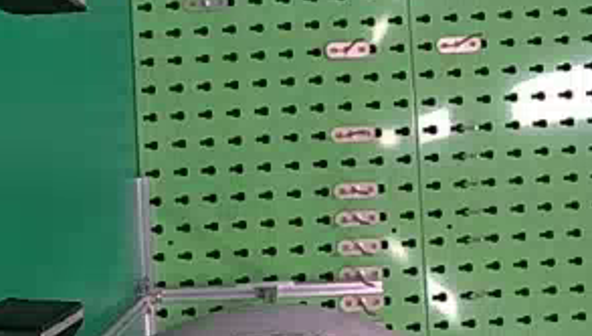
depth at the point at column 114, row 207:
0.657 meters
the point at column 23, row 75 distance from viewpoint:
0.450 meters
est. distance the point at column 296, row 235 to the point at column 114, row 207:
0.309 meters
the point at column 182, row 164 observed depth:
0.772 meters
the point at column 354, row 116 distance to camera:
0.780 meters
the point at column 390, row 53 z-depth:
0.779 meters
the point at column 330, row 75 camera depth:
0.777 meters
